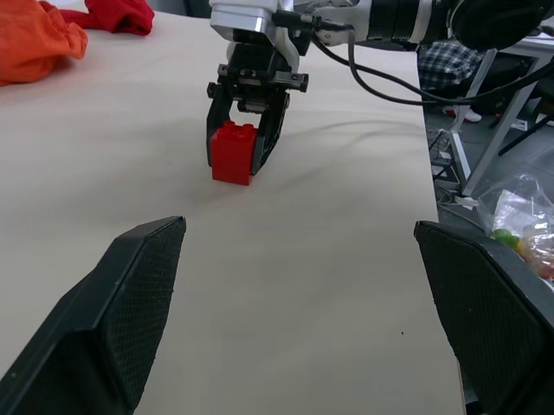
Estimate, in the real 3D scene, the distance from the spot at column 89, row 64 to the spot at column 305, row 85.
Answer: around 353 millimetres
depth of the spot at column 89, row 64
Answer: around 470 millimetres
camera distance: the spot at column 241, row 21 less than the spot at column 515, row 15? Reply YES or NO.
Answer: YES
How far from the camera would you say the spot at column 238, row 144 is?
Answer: around 262 millimetres
